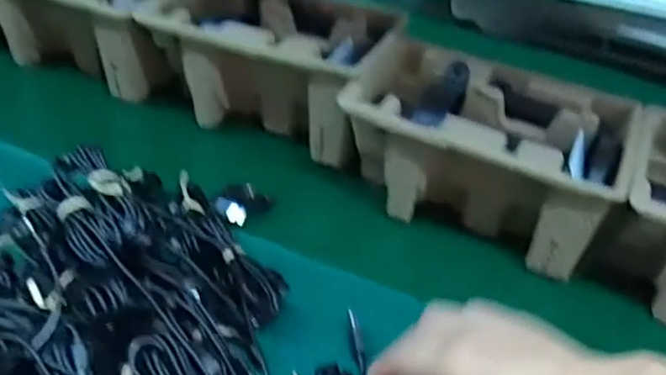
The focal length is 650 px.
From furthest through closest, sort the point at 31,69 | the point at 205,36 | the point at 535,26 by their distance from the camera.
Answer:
the point at 535,26 > the point at 31,69 > the point at 205,36

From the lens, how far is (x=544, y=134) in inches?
22.13

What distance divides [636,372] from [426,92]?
30.1 cm

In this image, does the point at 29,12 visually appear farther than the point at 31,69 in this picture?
No

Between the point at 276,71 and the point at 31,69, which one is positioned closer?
the point at 276,71

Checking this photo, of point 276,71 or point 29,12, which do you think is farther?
point 29,12

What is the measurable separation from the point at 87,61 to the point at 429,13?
0.48m

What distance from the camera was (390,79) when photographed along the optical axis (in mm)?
605

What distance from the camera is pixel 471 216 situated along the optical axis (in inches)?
22.27

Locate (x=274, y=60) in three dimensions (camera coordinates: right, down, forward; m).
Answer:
(-0.050, -0.109, 0.559)

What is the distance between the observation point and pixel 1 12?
2.199 feet

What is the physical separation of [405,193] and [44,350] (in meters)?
0.30

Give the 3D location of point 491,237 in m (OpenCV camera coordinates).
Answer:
(0.138, 0.044, 0.567)

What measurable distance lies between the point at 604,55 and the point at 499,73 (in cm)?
34.2

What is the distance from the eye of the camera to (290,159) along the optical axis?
0.65m

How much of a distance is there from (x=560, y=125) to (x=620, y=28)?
13.24 inches

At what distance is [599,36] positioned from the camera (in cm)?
83.3

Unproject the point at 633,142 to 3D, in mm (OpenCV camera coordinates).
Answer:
(232, -35, 502)

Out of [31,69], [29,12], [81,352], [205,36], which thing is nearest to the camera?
[81,352]

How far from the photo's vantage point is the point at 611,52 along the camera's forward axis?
0.84 meters

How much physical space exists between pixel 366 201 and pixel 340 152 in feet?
0.17

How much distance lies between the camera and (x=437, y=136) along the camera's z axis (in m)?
0.50

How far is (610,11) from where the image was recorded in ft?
2.64
